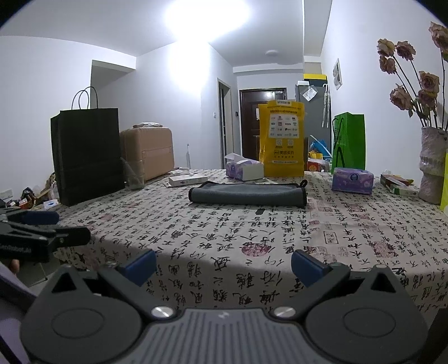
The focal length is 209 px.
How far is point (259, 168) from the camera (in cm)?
77.0
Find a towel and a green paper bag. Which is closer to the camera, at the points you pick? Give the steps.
Towel: pixel (248, 194), depth ≈ 49.4 cm
Green paper bag: pixel (348, 143), depth ≈ 65.3 cm
Depths: 49.4 < 65.3
Closer: towel
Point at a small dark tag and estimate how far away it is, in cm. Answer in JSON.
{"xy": [259, 211], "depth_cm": 45.4}
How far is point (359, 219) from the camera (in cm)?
36.7
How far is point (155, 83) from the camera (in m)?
3.048
